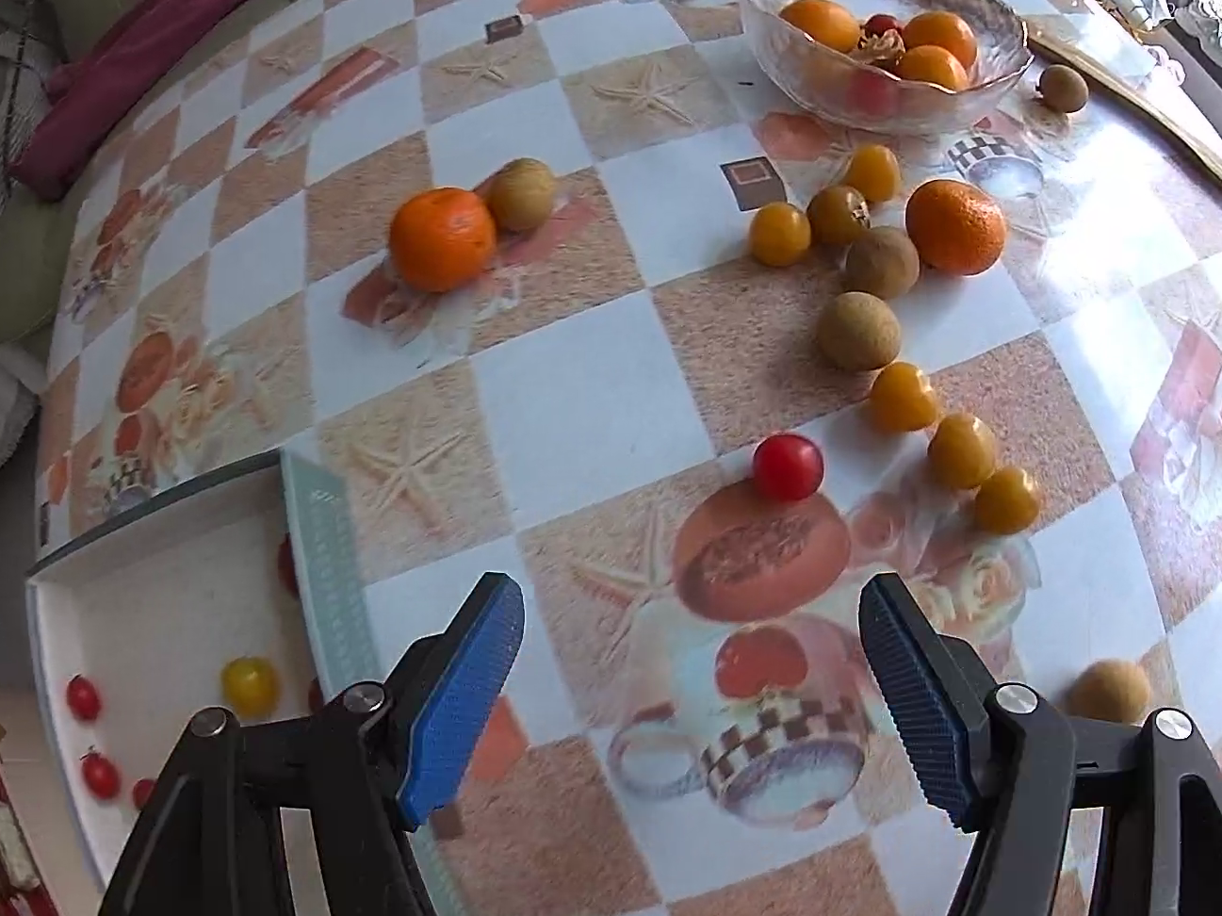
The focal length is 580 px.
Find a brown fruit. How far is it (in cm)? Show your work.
Position in the image: (860, 327)
Edges: (854, 292), (862, 372)
Size in pixels = √((862 − 854)² + (372 − 292)²) = 80 px
True size ≈ 2.4 cm
Depth = focal length × true size / size in pixels = 580 × 2.4 / 80 = 17.4 cm
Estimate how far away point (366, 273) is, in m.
0.202
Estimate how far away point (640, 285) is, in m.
0.196
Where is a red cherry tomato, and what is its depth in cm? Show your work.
Position in the image: (787, 463)
Edges: (753, 467), (823, 467)
Size in pixels = 823 − 753 = 70 px
True size ≈ 2.0 cm
Depth = focal length × true size / size in pixels = 580 × 2.0 / 70 = 16.6 cm
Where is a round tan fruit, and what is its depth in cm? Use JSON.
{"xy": [520, 195], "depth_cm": 18.5}
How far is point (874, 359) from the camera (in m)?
0.169
